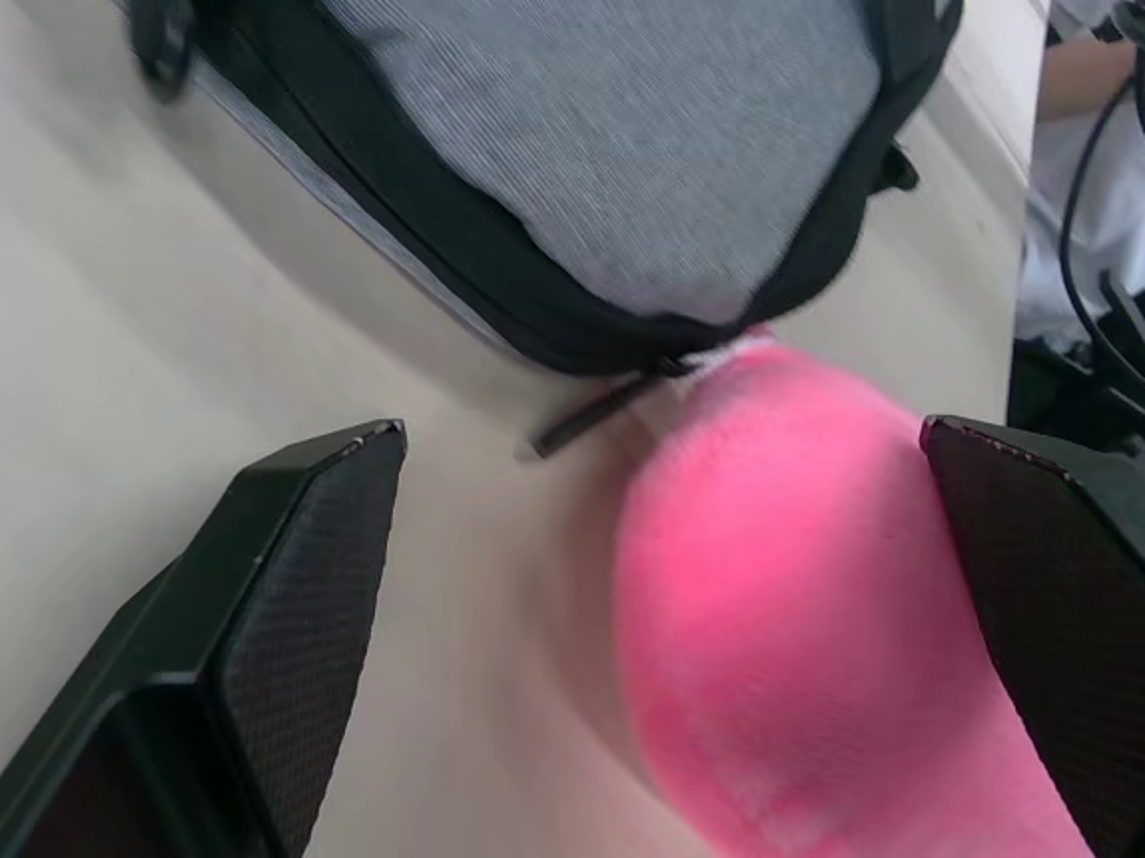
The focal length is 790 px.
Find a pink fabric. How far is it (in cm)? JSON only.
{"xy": [822, 713], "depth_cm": 8.5}
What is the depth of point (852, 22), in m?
0.14
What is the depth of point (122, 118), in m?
0.11
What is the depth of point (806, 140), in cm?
13.8
